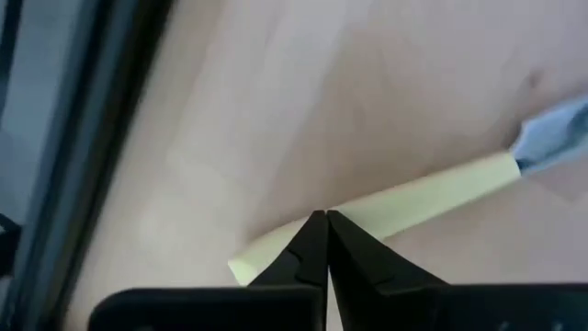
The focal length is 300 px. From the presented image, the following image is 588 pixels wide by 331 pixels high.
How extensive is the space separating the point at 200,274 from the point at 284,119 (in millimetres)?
76

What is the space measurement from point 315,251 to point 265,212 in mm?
44

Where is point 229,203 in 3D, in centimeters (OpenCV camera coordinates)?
(-2.6, 1.4, 11.6)

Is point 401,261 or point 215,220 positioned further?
point 215,220

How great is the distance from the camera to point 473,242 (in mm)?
104

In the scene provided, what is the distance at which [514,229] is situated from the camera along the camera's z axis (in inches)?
4.00

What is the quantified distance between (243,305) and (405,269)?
0.041 m

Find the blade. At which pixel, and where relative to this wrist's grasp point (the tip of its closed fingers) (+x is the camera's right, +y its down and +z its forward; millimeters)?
(551,138), offset (71, -29, -16)

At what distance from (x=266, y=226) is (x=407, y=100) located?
2.67 inches

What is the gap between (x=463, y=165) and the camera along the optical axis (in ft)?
0.328

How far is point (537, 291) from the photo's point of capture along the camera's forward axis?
0.035 metres

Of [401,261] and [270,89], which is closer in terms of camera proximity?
[401,261]

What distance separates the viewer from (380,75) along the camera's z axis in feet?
0.306

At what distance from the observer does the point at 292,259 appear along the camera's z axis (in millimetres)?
69

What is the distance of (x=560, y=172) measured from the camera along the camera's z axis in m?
0.095

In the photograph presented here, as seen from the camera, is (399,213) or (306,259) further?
(399,213)

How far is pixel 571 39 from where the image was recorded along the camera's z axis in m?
0.084

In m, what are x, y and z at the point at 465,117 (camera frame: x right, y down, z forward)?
(0.054, -0.017, 0.095)
